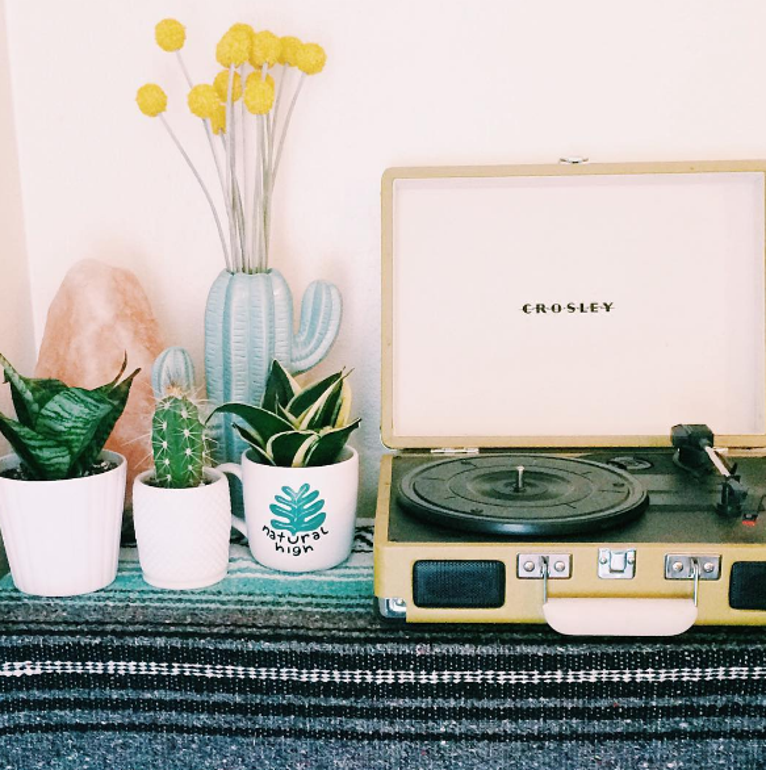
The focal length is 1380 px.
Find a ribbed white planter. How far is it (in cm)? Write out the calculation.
Position in the image: (183, 531)
Edge pixels: (180, 489), (185, 588)
Size in the image = √((185 - 180)² + (588 - 489)²) = 99 px
True size ≈ 8.1 cm
Distance = focal length × true size / size in the image = 1380 × 8.1 / 99 = 112.9 cm
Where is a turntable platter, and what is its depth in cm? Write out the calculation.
Position in the image: (523, 496)
Edge pixels: (400, 490), (647, 498)
Size in the image = √((647 - 400)² + (498 - 490)²) = 247 px
True size ≈ 20.1 cm
Distance = focal length × true size / size in the image = 1380 × 20.1 / 247 = 112.3 cm
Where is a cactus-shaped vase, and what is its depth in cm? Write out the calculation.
Position in the image: (260, 342)
Edge pixels: (212, 453), (314, 281)
Size in the image = √((314 - 212)² + (453 - 281)²) = 200 px
True size ≈ 17.9 cm
Distance = focal length × true size / size in the image = 1380 × 17.9 / 200 = 123.5 cm
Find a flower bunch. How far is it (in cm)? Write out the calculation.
Position in the image: (241, 126)
Edge pixels: (238, 24), (243, 271)
Size in the image = √((243 - 238)² + (271 - 24)²) = 247 px
True size ≈ 22.4 cm
Distance = focal length × true size / size in the image = 1380 × 22.4 / 247 = 125.1 cm
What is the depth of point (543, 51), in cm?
127.7
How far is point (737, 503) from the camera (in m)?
1.087
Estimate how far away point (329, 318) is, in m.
1.247
